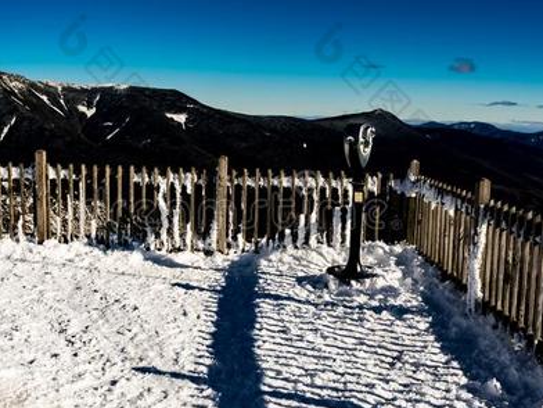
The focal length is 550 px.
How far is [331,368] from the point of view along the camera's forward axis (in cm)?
517

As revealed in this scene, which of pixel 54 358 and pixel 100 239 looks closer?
pixel 54 358

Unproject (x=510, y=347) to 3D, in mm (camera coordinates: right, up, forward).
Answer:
(2349, -1414, 5597)

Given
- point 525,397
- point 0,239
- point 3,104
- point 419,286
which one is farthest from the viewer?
point 3,104

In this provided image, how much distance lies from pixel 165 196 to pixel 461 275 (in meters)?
5.28

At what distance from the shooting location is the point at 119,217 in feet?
32.5

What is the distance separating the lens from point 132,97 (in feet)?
210

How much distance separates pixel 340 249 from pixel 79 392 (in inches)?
245

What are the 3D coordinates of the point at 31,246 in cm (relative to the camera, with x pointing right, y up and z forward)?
(-420, -74, 949)

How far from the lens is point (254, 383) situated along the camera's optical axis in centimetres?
476

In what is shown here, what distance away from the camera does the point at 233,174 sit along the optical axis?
975cm

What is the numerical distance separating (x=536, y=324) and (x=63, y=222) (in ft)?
25.8

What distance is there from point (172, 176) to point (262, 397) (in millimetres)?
6128

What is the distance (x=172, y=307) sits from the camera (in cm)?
690

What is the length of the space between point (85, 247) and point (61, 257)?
55 cm

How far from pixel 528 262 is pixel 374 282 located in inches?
102

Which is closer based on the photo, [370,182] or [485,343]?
[485,343]

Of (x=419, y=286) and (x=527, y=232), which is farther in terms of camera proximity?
(x=419, y=286)

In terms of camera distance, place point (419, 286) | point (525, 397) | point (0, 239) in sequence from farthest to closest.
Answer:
point (0, 239), point (419, 286), point (525, 397)

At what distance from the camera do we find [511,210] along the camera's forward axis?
6004 mm

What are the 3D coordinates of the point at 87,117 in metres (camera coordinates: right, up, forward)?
(-20.98, 9.88, 62.28)

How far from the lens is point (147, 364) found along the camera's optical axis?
512 cm

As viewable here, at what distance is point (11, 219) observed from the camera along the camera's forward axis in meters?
9.80
